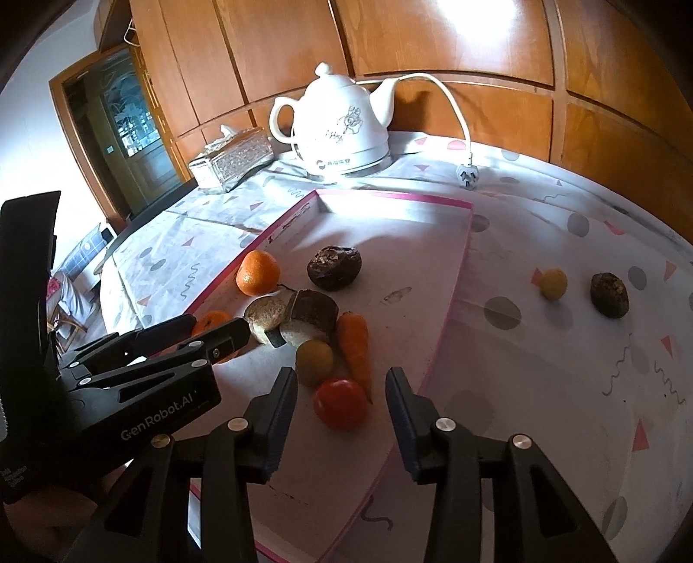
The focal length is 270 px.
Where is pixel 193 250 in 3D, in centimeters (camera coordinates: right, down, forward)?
(-21.7, -7.5, 34.5)

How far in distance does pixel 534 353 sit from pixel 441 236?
138mm

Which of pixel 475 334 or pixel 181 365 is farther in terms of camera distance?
pixel 475 334

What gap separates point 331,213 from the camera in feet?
1.012

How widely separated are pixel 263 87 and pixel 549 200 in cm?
70.0

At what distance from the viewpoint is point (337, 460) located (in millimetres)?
129

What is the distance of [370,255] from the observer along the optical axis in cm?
23.9

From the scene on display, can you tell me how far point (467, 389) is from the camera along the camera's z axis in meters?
0.142

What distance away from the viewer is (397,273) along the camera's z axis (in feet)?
0.711

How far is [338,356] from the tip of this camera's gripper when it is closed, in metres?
0.034

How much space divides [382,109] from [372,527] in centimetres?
46.3

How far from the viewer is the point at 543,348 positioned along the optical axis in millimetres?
146

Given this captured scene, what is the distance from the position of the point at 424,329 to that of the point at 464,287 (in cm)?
5.3

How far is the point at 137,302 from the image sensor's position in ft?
0.956

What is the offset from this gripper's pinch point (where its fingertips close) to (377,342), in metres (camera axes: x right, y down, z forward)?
(0.023, -0.009, 0.047)

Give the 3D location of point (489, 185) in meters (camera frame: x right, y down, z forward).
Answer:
(0.206, -0.162, 0.303)

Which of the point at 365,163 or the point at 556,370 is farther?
the point at 365,163

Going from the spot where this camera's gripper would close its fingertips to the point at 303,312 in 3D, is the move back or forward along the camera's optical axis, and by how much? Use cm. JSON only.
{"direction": "forward", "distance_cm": 3.3}

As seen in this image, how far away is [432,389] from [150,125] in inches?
202.92

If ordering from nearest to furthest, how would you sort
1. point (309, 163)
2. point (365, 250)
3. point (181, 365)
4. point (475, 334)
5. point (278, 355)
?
1. point (181, 365)
2. point (475, 334)
3. point (278, 355)
4. point (365, 250)
5. point (309, 163)

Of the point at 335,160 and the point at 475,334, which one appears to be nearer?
the point at 475,334

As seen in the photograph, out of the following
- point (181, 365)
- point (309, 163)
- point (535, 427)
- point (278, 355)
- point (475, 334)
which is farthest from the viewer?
point (309, 163)

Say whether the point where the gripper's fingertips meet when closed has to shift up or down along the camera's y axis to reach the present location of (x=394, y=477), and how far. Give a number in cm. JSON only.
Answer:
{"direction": "down", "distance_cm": 5.7}

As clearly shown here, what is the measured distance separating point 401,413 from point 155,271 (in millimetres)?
408

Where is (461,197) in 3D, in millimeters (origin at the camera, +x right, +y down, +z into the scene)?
(135, -117, 261)

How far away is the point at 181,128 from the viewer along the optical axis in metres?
0.884

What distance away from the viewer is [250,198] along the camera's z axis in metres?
0.429
